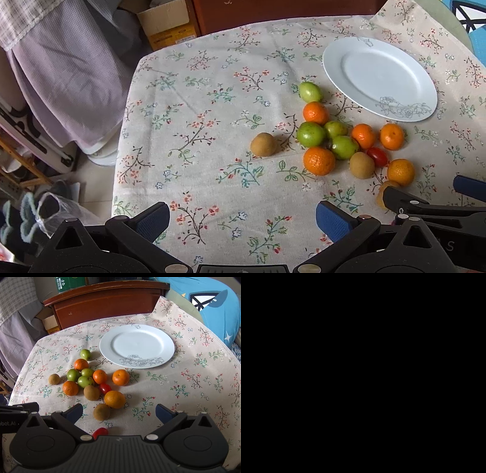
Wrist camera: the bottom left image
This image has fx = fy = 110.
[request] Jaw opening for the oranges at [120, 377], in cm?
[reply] 3.5 cm
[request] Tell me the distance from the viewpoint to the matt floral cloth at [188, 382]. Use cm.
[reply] 21.1 cm
